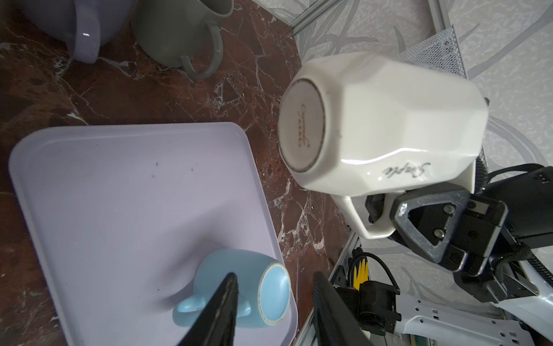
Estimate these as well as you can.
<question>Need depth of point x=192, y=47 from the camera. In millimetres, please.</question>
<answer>257 mm.</answer>
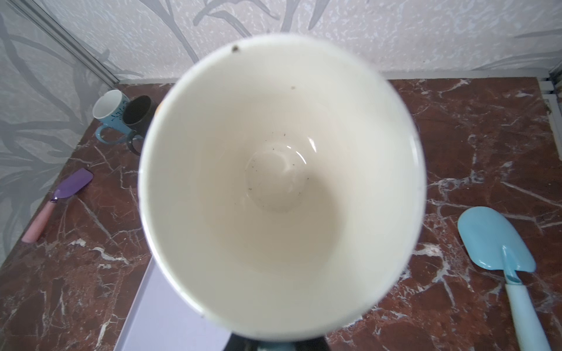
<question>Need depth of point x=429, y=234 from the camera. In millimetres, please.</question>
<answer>310 mm.</answer>
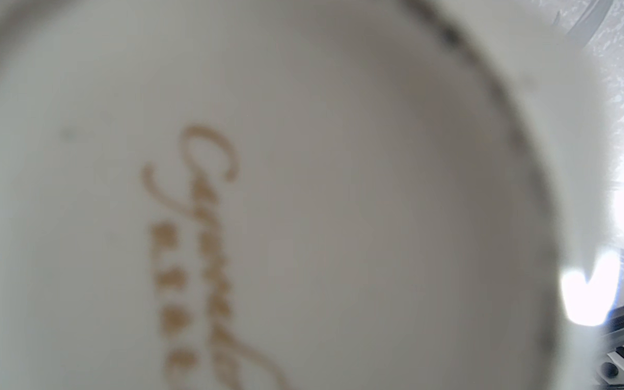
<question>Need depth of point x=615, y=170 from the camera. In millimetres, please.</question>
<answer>721 mm.</answer>
